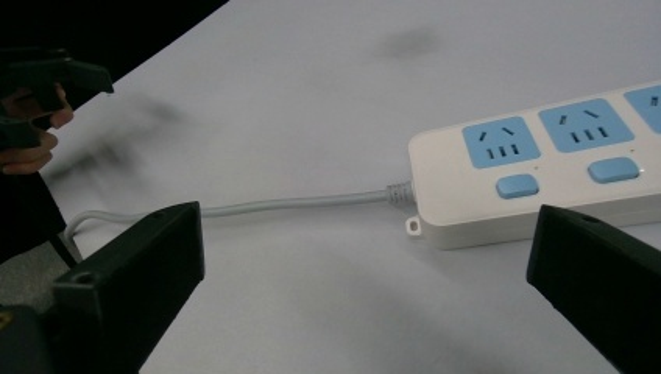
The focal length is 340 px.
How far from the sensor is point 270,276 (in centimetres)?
22.0

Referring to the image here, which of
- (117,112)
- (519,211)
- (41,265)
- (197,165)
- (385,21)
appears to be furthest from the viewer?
(41,265)

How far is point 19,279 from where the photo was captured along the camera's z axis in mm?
1484

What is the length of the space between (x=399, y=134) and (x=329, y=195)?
0.07 metres

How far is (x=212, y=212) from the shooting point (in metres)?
0.25

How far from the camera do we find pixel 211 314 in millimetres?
219

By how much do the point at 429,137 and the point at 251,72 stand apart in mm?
265

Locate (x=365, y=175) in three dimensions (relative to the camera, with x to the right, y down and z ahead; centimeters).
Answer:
(2.6, -0.9, 24.3)

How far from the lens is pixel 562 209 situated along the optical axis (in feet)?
0.28

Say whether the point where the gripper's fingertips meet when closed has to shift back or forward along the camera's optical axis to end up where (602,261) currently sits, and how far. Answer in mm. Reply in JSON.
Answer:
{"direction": "back", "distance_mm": 41}

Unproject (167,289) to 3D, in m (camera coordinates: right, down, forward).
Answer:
(-0.036, 0.023, 0.076)

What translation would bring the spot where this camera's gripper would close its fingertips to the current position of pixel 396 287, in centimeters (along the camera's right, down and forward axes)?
(2.9, 4.7, 7.6)

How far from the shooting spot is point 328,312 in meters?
0.19

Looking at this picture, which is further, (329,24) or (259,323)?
(329,24)

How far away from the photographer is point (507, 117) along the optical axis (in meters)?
0.20

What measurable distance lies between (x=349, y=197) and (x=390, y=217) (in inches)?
1.14

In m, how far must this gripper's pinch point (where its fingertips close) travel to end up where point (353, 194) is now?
0.11

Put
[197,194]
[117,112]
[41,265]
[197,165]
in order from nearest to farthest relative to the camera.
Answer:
[197,194]
[197,165]
[117,112]
[41,265]

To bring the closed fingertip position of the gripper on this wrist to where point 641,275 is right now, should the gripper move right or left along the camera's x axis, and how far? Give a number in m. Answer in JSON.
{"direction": "right", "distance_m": 0.050}

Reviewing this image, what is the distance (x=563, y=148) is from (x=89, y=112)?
0.58 meters

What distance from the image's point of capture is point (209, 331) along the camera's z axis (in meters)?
0.21

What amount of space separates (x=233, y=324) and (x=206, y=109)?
255mm

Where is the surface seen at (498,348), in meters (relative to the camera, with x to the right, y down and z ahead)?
(0.078, 0.074, 0.155)

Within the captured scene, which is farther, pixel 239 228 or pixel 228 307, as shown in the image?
pixel 239 228

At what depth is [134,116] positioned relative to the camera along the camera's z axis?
1.427 feet

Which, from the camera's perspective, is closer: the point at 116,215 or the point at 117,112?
the point at 116,215

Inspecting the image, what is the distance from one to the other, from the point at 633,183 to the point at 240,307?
8.59 inches
